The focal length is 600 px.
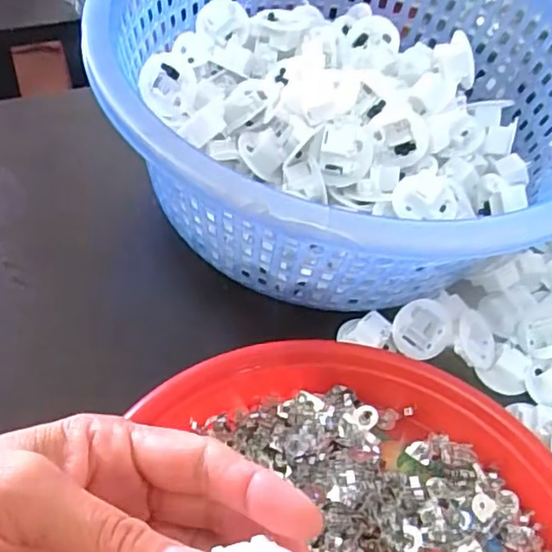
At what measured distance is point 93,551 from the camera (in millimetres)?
156

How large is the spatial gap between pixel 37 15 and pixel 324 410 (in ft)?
1.312

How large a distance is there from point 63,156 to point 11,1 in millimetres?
193

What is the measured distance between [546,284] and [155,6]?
0.290 m

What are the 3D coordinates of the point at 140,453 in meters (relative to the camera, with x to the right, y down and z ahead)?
(-0.046, 0.060, 0.191)

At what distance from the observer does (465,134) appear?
36.3 centimetres

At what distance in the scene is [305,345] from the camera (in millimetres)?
300

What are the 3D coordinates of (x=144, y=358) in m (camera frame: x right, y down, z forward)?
(-0.074, 0.047, 0.328)

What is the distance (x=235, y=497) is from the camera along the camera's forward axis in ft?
0.593

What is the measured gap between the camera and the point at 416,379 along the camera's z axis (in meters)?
0.303

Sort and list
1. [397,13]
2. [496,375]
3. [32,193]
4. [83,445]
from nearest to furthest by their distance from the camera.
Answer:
[83,445]
[496,375]
[32,193]
[397,13]

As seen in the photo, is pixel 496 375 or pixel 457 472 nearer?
pixel 457 472

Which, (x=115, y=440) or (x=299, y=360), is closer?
(x=115, y=440)

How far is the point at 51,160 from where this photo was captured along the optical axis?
39.5 cm

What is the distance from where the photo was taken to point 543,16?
397mm

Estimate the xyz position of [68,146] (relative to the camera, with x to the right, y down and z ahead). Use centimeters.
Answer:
(-13.9, -8.5, 40.2)

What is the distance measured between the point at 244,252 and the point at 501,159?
0.173m

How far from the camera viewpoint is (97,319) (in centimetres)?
33.3

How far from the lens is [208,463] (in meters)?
0.186

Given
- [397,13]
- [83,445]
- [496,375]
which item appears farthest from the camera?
[397,13]

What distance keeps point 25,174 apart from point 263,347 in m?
0.206

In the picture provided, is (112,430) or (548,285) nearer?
(112,430)

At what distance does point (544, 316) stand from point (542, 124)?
0.392 feet
